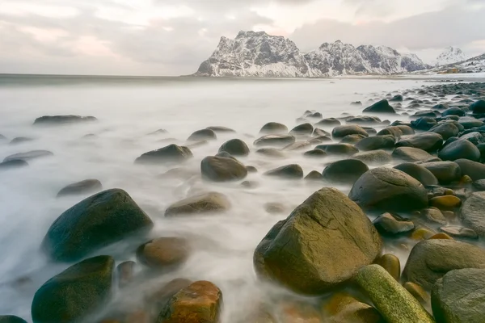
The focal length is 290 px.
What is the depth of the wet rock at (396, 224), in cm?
258.4
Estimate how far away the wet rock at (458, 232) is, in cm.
250.7
